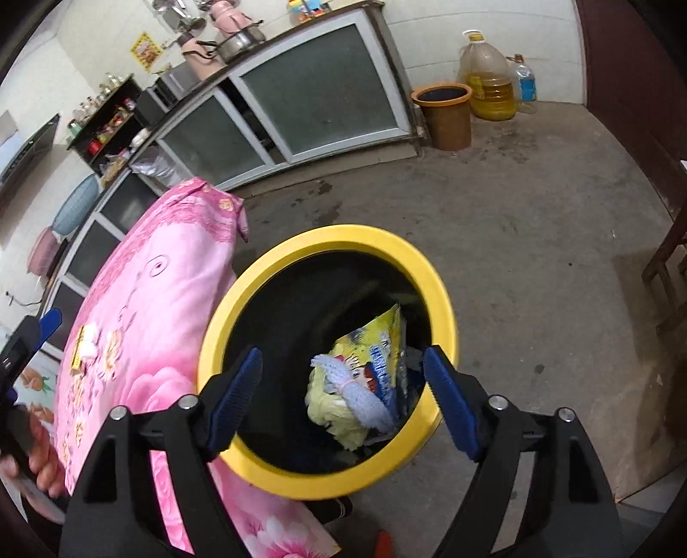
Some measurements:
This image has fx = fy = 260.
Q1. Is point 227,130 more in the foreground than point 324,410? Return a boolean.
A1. false

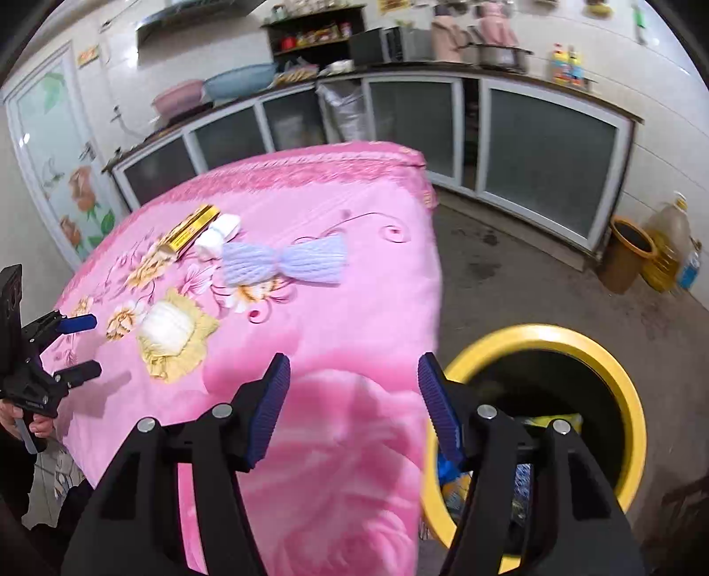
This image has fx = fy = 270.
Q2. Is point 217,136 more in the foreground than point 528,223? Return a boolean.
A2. false

